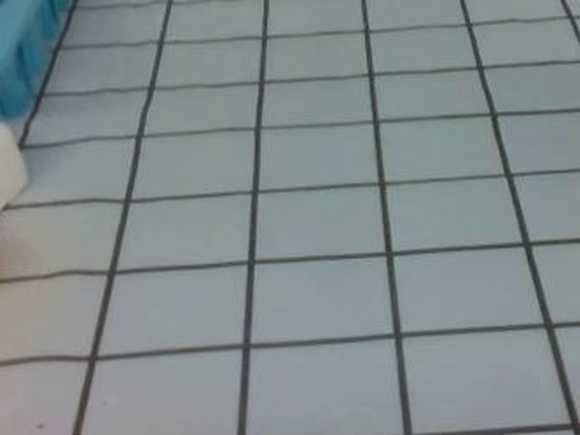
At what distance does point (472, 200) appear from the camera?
1.231 ft

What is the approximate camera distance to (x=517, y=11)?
0.478 metres

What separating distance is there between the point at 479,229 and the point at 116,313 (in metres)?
0.125

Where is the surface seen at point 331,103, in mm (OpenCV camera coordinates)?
(17, -46, 428)

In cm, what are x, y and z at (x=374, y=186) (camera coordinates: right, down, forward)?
(3.1, -1.1, 38.5)

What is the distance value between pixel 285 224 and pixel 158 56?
131 mm

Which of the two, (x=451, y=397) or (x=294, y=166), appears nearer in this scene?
(x=451, y=397)

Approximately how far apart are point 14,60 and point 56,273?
105 mm

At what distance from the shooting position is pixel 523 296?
0.337m

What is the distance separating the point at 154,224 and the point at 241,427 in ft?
0.317

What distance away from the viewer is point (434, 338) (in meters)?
0.326

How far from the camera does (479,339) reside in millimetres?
324

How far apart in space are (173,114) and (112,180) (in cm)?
4.7

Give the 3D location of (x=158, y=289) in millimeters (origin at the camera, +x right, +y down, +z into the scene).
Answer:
(-43, 23, 350)

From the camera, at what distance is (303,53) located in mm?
460

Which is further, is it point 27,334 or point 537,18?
point 537,18

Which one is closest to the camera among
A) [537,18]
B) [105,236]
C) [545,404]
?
[545,404]

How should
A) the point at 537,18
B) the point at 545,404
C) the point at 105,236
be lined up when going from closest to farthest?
the point at 545,404 → the point at 105,236 → the point at 537,18

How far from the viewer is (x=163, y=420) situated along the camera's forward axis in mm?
309

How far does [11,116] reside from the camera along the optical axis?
1.392 ft

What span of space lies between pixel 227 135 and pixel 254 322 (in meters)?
0.103

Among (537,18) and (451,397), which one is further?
(537,18)

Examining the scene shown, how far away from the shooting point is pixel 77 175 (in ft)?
1.314
